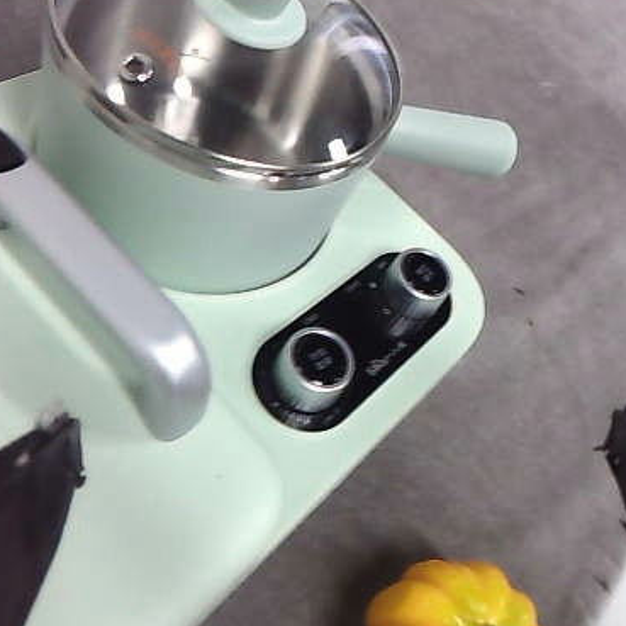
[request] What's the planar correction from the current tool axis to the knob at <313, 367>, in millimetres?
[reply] 16 mm left, then 96 mm down
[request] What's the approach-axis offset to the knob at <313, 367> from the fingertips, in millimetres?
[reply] approximately 194 mm
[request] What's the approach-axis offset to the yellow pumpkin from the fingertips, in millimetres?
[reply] approximately 145 mm
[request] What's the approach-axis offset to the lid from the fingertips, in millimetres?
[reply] approximately 221 mm
